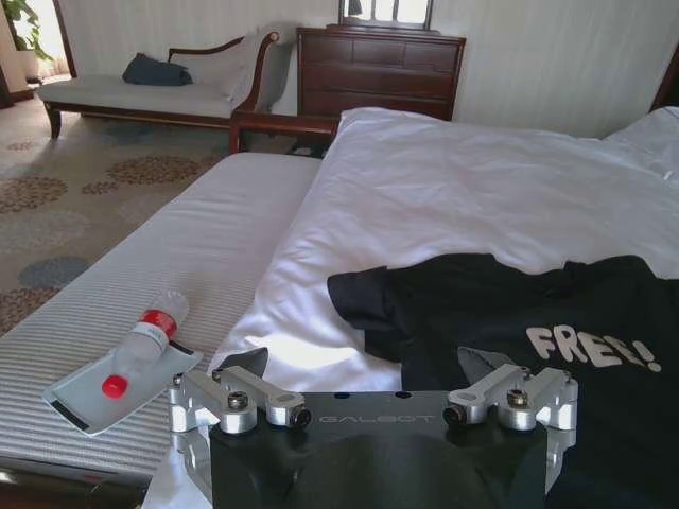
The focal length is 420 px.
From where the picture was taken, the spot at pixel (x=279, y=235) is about 1.11 metres away.
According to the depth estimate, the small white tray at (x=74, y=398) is 0.62 metres from the camera.
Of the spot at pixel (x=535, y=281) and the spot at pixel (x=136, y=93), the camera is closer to the spot at pixel (x=535, y=281).
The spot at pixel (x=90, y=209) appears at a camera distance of 2.18 metres.
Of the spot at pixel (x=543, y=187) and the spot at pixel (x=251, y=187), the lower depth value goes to the spot at pixel (x=543, y=187).
